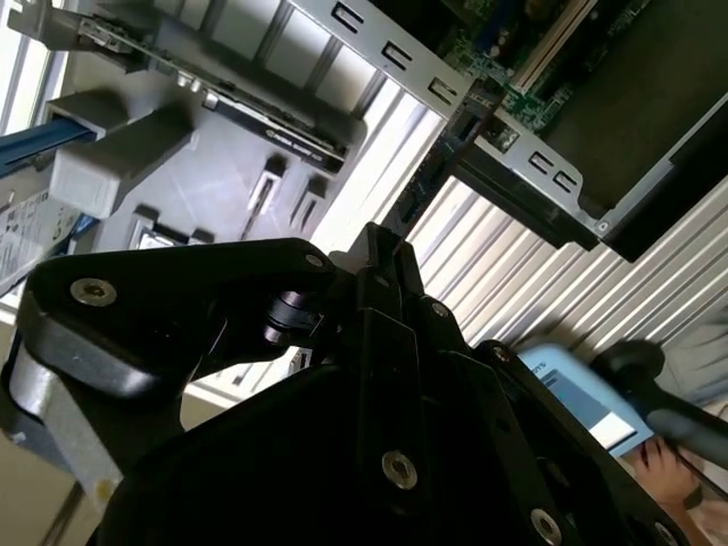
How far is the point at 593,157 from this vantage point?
278 mm

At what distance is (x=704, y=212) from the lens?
0.398 metres

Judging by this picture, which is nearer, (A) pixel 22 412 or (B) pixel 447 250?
(A) pixel 22 412

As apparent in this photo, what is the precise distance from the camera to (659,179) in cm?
20.2

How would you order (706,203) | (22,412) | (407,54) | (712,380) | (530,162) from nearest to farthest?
(22,412) → (407,54) → (530,162) → (706,203) → (712,380)

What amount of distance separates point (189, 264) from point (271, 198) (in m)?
0.274

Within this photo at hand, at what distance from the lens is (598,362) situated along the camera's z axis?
0.476 meters

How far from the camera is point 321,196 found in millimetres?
341

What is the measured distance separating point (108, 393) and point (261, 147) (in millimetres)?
297

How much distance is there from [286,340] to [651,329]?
0.483 metres

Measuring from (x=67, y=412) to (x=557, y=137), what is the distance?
0.338 m

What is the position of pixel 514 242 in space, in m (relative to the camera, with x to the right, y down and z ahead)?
(0.135, -0.026, 0.399)

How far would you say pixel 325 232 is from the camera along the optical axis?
385mm

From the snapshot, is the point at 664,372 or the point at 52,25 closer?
the point at 52,25

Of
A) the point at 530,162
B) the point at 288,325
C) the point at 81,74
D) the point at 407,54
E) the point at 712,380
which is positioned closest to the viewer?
the point at 288,325

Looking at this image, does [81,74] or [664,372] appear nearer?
[81,74]

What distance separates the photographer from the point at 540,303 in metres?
0.434

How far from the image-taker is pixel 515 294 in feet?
1.400

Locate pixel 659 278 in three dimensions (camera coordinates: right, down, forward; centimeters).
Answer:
(28.6, 0.6, 43.0)

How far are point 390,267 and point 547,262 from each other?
0.323 metres

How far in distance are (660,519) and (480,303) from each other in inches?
13.90

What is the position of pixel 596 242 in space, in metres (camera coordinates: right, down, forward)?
(0.119, -0.015, 0.228)

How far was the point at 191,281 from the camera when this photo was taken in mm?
84
